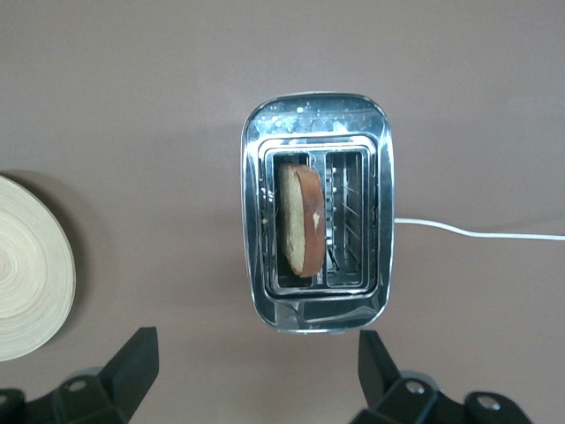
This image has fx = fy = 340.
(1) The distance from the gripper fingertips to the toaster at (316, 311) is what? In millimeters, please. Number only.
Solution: 207
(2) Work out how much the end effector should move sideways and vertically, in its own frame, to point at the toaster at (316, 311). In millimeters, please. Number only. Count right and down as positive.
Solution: (46, 66)
